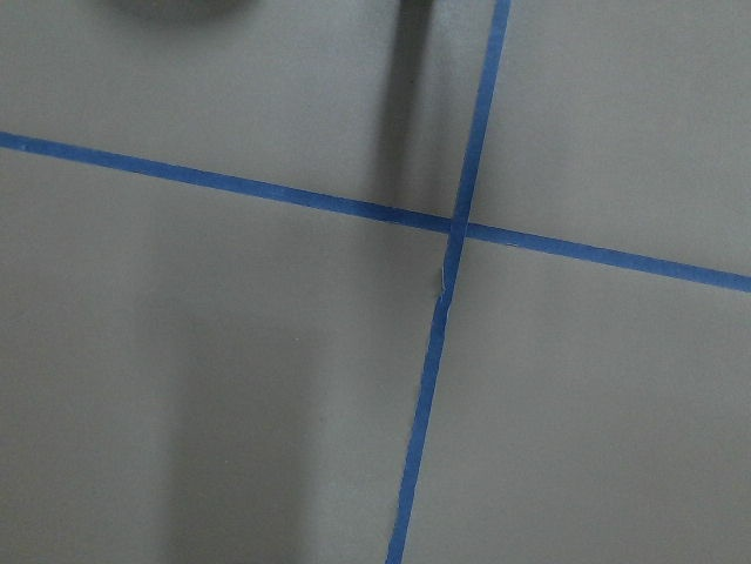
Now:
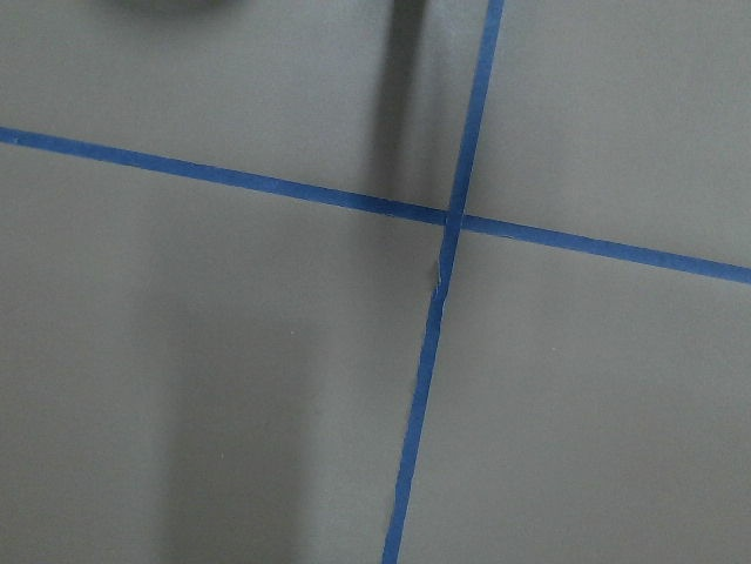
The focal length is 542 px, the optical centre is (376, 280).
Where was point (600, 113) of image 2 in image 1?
[604, 122]
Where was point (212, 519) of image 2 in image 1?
[217, 525]
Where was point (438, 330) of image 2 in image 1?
[442, 338]
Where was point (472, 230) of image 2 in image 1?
[476, 239]
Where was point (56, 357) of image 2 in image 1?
[63, 362]
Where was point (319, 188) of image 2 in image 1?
[325, 196]
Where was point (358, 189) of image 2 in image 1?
[364, 197]
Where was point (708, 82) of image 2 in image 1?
[711, 93]
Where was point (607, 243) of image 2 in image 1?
[610, 252]
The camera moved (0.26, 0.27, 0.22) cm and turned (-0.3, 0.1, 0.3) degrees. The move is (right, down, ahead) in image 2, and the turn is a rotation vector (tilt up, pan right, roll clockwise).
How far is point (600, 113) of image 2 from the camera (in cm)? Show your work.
Same point in image 1: (604, 122)
Lens distortion: small
Corrected for the turn = (604, 122) rotated by (0.3, -0.1, -0.3) degrees = (602, 118)
Disparity in y = 118 - 113 = 5 px, too small to triangulate
Estimated depth ~ 34.8 cm
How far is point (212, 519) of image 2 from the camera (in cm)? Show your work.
Same point in image 1: (217, 525)
Lens distortion: small
Corrected for the turn = (217, 525) rotated by (0.3, -0.1, -0.3) degrees = (218, 523)
Disparity in x = 218 - 212 = 6 px, too small to triangulate
Estimated depth ~ 34.6 cm
